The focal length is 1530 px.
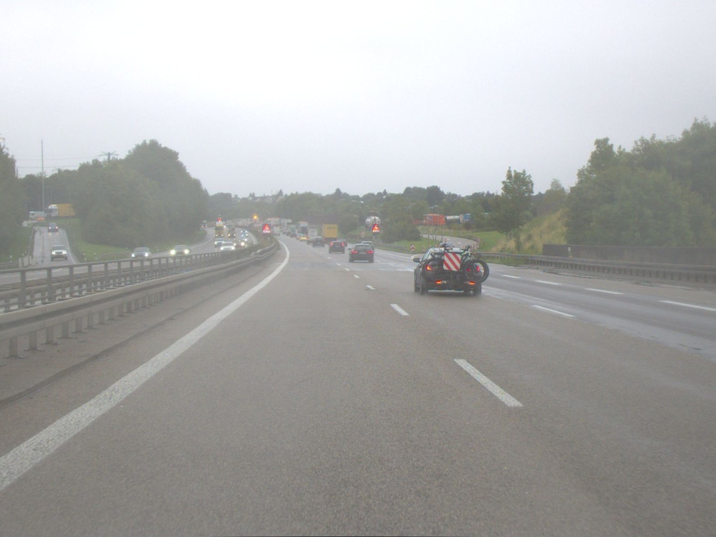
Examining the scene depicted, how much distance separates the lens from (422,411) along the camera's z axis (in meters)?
14.6

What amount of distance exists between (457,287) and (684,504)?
34.1 m

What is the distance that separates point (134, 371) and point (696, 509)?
10.9 meters

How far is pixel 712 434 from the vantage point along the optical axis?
517 inches

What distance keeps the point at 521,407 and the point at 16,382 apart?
5.52 meters

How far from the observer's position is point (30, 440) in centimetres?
1210

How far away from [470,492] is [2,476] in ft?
10.3

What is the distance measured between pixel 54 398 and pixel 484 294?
29297 mm

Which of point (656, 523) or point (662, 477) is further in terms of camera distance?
point (662, 477)

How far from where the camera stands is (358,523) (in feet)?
28.2

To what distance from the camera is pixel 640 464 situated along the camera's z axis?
11.3 meters

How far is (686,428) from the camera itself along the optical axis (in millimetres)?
13597

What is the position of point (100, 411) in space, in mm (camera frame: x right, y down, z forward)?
(-2432, 1346, 14443)

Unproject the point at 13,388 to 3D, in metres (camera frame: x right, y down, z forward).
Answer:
(-3.58, 1.24, 15.90)

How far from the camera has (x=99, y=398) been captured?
1576 cm

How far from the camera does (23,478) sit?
10.2 metres

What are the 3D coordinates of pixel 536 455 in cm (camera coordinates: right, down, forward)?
(134, 140, 1157)

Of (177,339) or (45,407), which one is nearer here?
(45,407)

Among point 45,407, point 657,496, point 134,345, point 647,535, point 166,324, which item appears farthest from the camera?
point 166,324

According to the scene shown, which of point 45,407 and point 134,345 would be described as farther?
point 134,345

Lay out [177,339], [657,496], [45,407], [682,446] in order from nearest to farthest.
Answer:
[657,496], [682,446], [45,407], [177,339]

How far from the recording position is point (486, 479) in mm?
10352

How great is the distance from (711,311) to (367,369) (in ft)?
67.0
